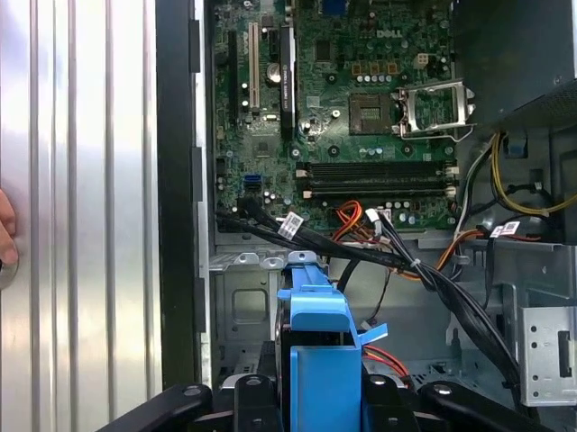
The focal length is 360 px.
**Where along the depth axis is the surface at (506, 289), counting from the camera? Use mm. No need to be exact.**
365 mm

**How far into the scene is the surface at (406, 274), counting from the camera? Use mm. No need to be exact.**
362 mm

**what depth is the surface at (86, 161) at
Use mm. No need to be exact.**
377 mm

